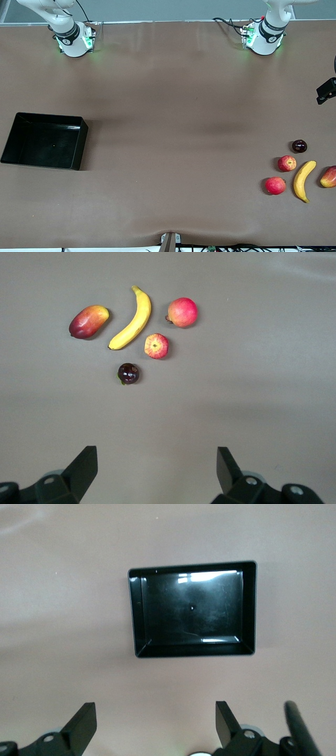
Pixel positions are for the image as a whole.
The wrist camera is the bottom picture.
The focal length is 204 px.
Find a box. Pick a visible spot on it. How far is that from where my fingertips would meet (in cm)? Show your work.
Where the fingertips would meet: pixel (156, 704), depth ≈ 16.4 cm
Box: pixel (194, 616), depth ≈ 63.0 cm
Forward = object depth - fingertip depth = 63.0 - 16.4 = 46.6 cm
Right of the fingertips ≈ 8.7 cm
Down from the fingertips ≈ -10.4 cm
Straight-line distance = sqrt(forward^2 + right^2 + down^2) = sqrt(46.6^2 + 8.7^2 + (-10.4)^2) = 48.5 cm
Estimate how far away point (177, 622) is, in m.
0.639
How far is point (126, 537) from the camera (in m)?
0.601
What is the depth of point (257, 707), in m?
0.667
